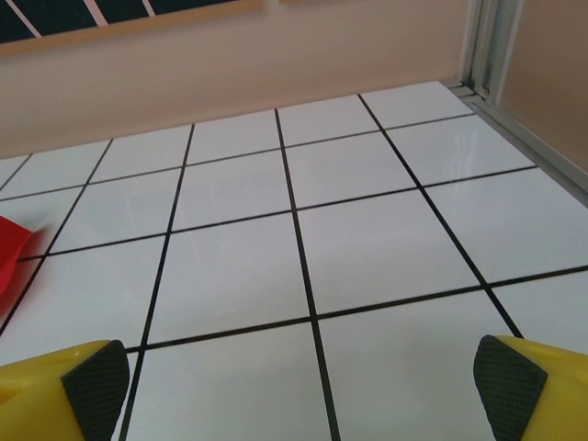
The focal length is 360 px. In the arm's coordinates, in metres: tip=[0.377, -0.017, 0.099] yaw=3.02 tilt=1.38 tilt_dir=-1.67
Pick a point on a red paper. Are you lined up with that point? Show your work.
Red paper: pixel (15, 236)
Going straight down, the gripper lands: below the image
Offset right in the image ≈ -0.236 m
Offset up in the image ≈ 0.168 m
Image right, in the arm's axes = (cos(yaw), sin(yaw)) = (cos(3.02), sin(3.02)) = (-0.993, 0.121)
Image up, in the arm's axes = (-sin(yaw), cos(yaw)) = (-0.121, -0.993)
Move = offset right × image right + offset up × image up = -0.236 × (-0.993, 0.121) + 0.168 × (-0.121, -0.993) = (0.214, -0.195) m
Target = tip + move = (0.377, -0.017) + (0.214, -0.195) = (0.591, -0.212) m
Length of the move = √(0.214² + (-0.195)²) = 0.290 m
Lined up (within 0.02 m)? 0.290 ≥ 0.02, so no
